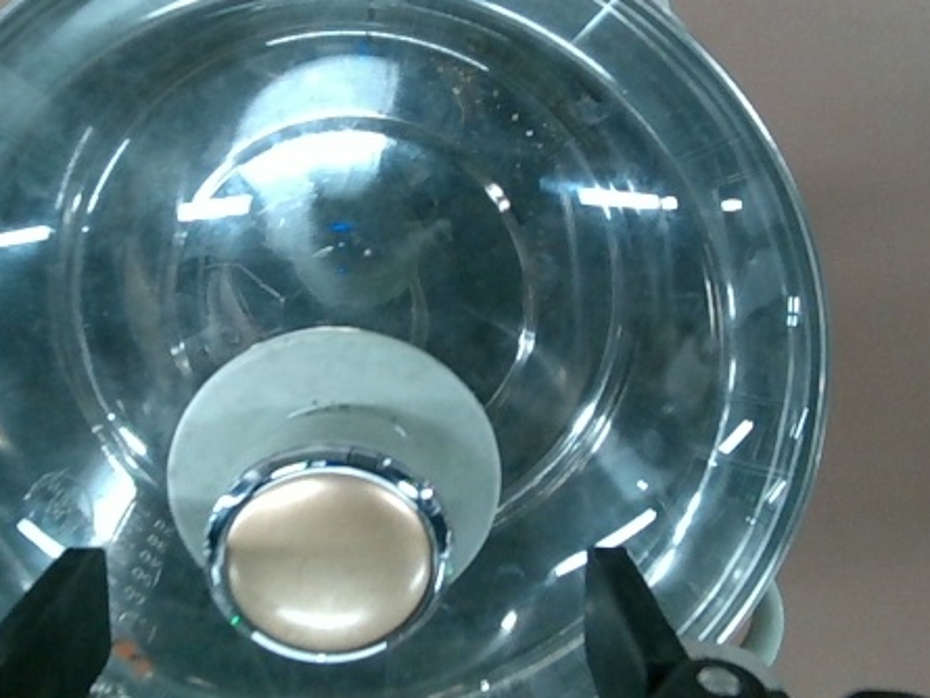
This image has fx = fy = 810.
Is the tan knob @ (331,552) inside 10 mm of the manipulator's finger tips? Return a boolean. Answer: false
